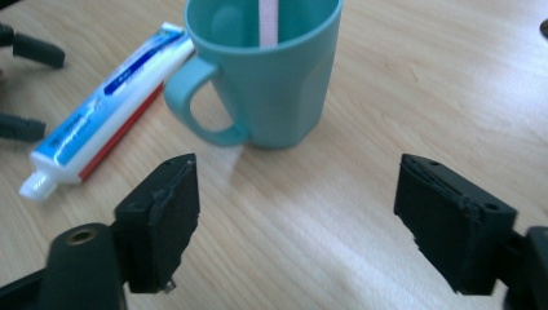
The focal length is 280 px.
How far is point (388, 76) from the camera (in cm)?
24.6
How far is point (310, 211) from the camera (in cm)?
19.3
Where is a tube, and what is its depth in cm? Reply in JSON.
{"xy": [107, 113], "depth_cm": 22.3}
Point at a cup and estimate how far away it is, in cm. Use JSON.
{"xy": [272, 84], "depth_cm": 14.9}
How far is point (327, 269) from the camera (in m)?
0.173
